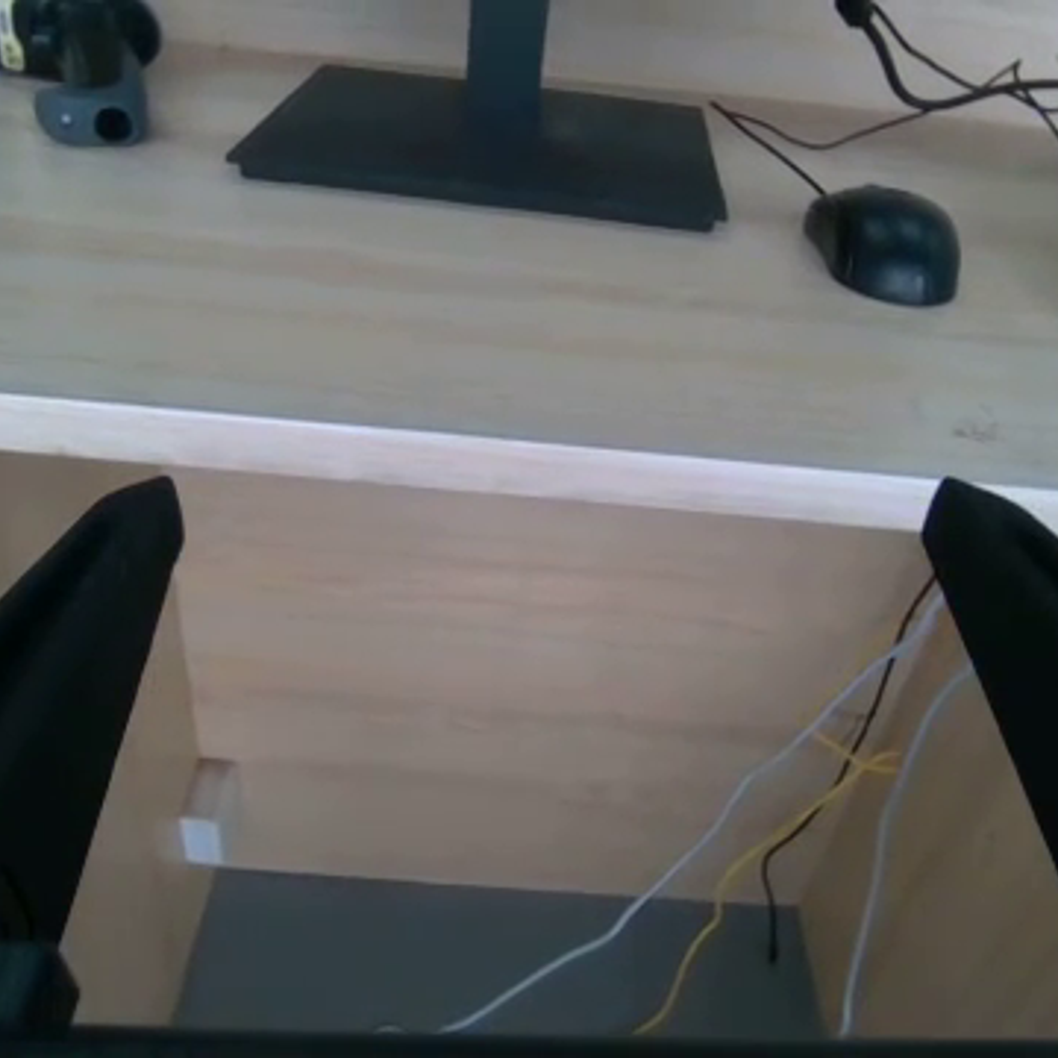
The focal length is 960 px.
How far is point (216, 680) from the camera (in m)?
0.947
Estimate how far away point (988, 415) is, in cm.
30.2
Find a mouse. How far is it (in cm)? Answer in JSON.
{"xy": [886, 239], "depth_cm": 36.8}
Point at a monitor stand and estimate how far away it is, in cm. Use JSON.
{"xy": [486, 142], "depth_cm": 45.6}
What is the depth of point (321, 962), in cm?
106.3
